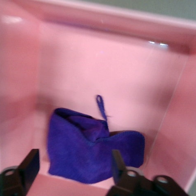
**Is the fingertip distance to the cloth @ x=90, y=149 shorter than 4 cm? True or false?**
false

